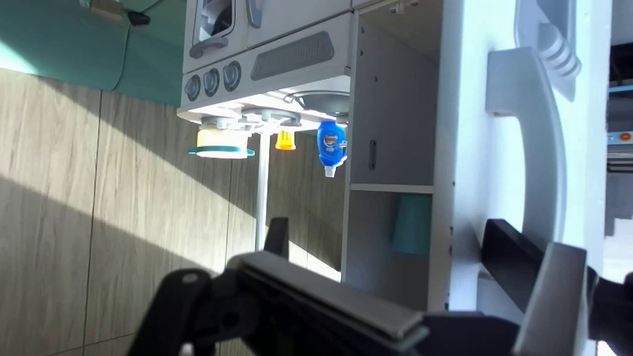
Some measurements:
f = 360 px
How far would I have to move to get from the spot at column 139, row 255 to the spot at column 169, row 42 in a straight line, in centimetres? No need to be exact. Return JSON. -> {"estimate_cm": 144}
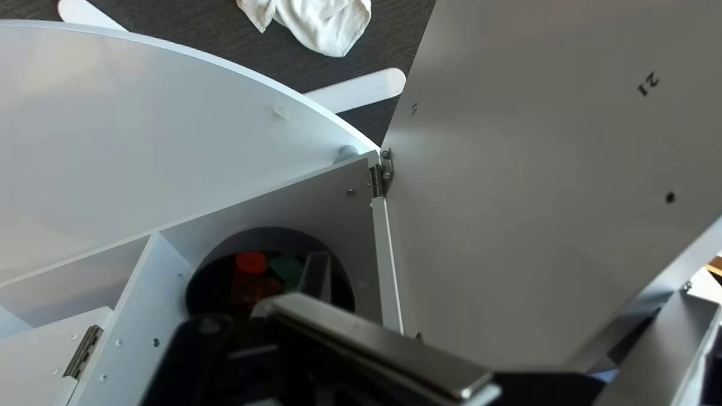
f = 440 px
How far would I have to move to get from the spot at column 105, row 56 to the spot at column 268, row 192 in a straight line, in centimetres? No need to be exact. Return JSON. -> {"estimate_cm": 20}
